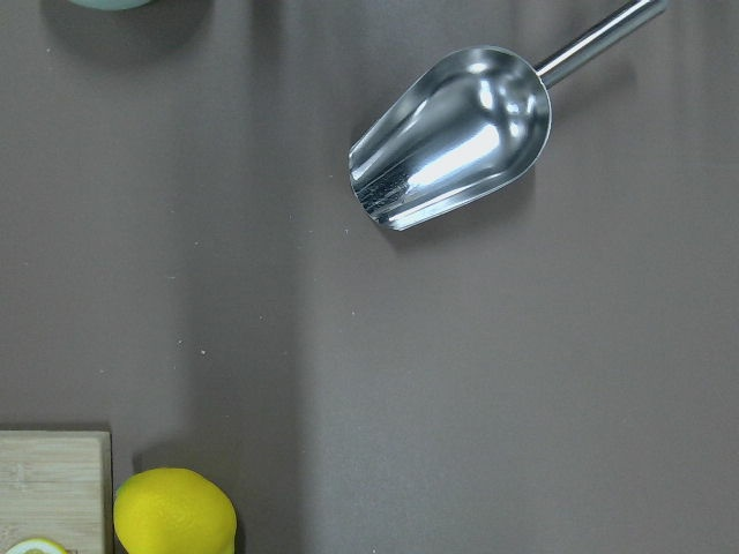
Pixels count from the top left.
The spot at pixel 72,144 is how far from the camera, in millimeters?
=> The depth is 411 mm.
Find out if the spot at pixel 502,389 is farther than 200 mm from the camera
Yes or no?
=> Yes.
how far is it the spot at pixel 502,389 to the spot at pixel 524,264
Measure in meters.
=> ~0.096 m
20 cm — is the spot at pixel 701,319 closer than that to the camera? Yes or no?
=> No.
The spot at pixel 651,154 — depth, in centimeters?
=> About 40.2 cm from the camera.
